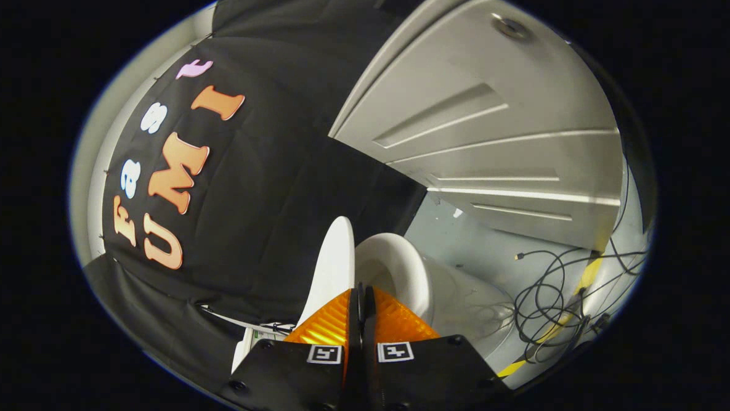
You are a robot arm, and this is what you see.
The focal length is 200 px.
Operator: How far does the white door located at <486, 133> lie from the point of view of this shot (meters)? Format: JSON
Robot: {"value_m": 0.14}
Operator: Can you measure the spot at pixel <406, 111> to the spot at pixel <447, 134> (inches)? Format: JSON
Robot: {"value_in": 2}
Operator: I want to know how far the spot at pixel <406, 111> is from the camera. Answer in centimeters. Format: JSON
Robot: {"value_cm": 17}
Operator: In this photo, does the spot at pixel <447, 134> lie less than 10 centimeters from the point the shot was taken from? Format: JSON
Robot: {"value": false}
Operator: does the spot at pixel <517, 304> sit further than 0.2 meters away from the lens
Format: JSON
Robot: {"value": true}
